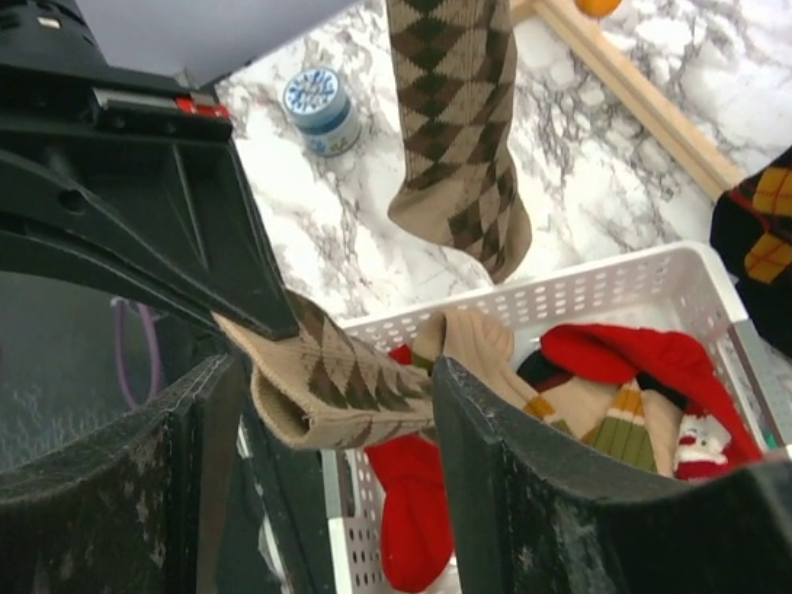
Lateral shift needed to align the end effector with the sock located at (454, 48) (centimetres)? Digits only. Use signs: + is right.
+5
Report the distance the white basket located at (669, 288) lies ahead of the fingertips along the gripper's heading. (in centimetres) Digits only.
21
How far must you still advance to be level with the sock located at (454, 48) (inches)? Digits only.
6
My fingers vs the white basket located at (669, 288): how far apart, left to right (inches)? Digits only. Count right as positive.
+10
